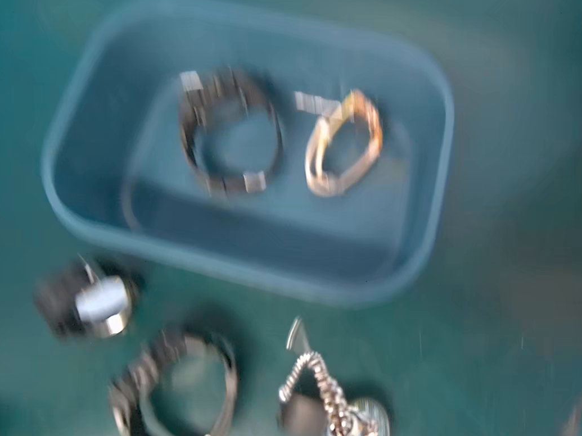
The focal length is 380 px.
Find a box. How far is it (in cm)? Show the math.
Location: (207, 263)
Endpoints: (59, 104), (445, 189)
Apparent size = √((445 − 59)² + (189 − 104)²) = 395 px
Physical size ≈ 24.8 cm
Depth = focal length × physical size / apparent size = 380 × 24.8 / 395 = 23.9 cm
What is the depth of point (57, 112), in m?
0.320
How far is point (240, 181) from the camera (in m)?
0.288
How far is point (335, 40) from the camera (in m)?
0.255
